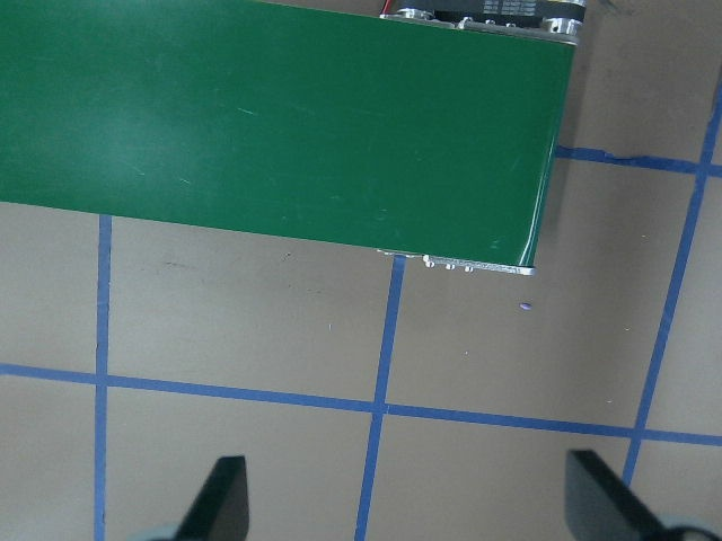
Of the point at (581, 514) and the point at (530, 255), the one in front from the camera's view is the point at (581, 514).
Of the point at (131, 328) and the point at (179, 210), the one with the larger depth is the point at (131, 328).
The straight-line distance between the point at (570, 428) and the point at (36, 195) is 47.0 centimetres.
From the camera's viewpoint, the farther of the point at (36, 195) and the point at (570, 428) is the point at (570, 428).
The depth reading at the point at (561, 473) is 48.4 centimetres.
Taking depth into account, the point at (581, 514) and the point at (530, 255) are 25.3 centimetres apart.
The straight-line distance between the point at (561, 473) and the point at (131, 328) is 40.9 centimetres.
